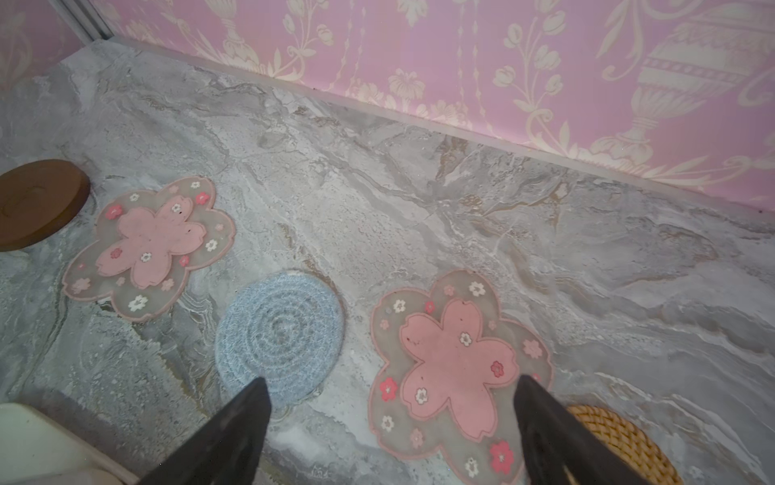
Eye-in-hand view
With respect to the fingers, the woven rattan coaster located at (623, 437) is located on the right.
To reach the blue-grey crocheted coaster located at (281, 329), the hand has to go left.
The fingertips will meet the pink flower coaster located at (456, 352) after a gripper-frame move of 2.3 inches right, 3.9 inches down and 4.0 inches forward.
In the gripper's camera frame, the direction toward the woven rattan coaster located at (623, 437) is down.
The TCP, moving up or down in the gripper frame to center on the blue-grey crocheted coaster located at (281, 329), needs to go 3.5 inches down.
